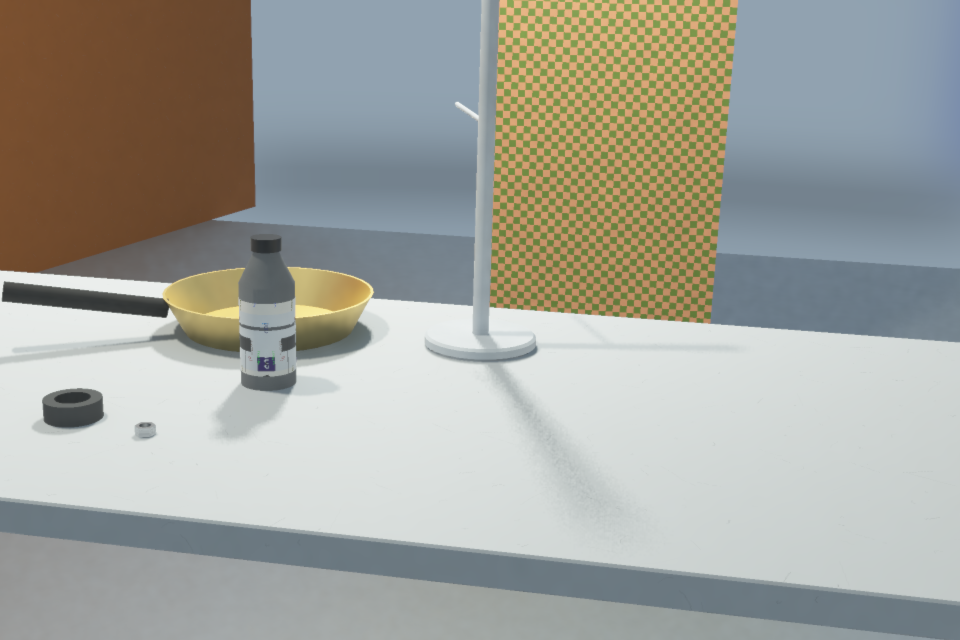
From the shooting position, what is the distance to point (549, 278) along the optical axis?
10.423 ft

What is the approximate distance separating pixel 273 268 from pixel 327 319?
0.498ft

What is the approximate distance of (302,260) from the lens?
202.80 inches

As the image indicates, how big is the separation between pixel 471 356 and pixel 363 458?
0.291 m

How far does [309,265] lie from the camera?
16.615 ft

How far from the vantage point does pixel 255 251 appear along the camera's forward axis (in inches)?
44.63

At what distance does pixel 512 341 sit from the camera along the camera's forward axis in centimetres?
129.5

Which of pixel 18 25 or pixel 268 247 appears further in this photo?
pixel 18 25

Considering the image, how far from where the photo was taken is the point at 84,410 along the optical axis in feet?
3.446

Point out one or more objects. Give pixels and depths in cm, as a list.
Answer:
- nut [145,429]: 102.9 cm

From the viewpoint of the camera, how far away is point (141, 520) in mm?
886

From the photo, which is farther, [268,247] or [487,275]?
[487,275]

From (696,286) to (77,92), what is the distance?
3.013 m

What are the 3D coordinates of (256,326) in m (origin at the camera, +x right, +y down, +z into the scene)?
(-0.218, 0.006, 1.139)

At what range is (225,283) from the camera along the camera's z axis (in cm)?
143.8

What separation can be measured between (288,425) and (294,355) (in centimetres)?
11.8

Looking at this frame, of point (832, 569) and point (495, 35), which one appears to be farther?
point (495, 35)

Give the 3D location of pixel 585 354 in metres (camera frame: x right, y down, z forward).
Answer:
(0.118, 0.038, 1.304)
